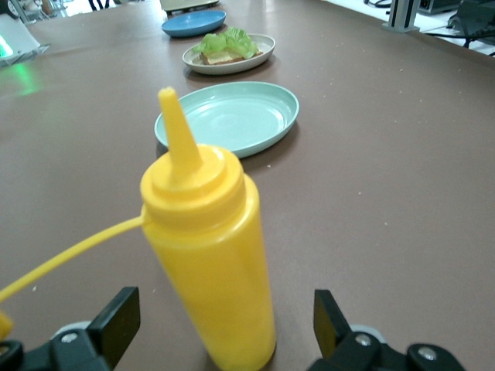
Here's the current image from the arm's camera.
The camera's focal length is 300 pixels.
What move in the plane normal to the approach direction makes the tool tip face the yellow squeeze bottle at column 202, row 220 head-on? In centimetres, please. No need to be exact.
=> Go 1 centimetre left and 6 centimetres up.
